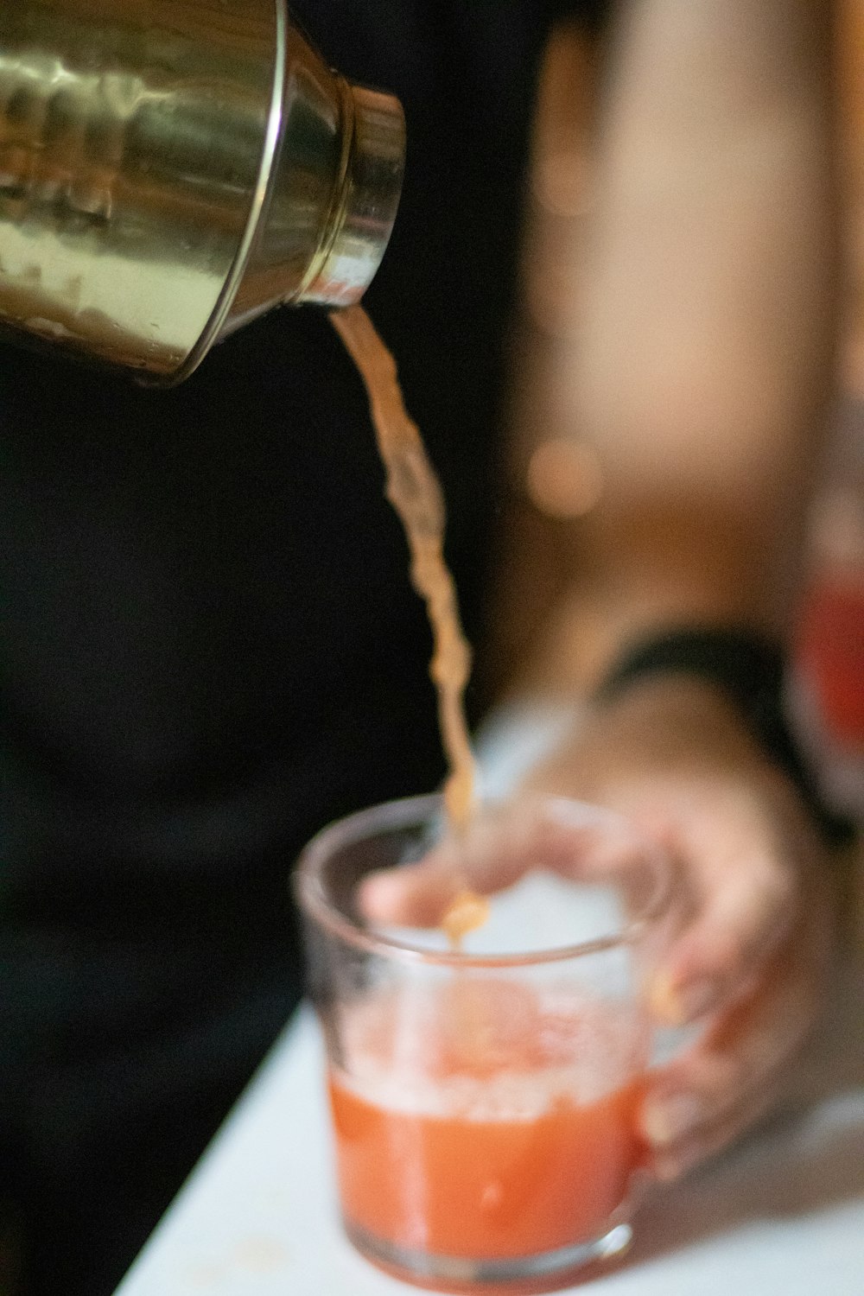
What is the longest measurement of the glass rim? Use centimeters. 8.0 cm
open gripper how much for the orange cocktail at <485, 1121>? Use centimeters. 6.6 cm
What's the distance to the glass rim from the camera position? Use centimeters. 38.4 cm
